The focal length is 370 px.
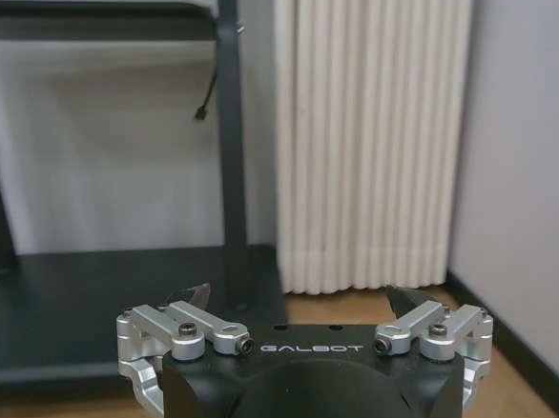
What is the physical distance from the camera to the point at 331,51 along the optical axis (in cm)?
69.4

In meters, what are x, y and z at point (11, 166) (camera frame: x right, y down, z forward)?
(-0.638, -0.103, 0.886)

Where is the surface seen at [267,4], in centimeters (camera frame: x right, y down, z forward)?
(-2.6, -44.2, 79.7)

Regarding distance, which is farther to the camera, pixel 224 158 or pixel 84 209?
pixel 84 209

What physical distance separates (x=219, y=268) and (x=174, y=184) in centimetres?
24.6

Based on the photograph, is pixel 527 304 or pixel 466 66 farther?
pixel 466 66

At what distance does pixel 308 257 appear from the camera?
0.811 m

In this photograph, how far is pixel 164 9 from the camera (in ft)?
1.777

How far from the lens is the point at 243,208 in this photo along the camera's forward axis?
64.1 cm

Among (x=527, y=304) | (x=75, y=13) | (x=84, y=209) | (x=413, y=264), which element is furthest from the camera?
(x=84, y=209)

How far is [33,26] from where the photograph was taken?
1.962ft

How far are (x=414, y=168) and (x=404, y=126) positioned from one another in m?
0.089

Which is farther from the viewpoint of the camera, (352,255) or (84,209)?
(84,209)

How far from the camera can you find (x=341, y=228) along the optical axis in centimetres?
79.9

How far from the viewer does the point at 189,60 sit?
82.9cm

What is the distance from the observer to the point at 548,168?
0.564 m

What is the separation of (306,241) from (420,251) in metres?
0.253

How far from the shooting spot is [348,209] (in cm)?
79.0

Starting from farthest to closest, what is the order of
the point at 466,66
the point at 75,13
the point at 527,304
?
the point at 466,66
the point at 527,304
the point at 75,13

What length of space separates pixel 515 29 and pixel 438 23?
0.130m

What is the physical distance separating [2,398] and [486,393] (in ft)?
2.527

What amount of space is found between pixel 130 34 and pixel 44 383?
1.957 ft

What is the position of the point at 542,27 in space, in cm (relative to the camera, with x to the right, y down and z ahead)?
(40.0, -27.8, 56.2)
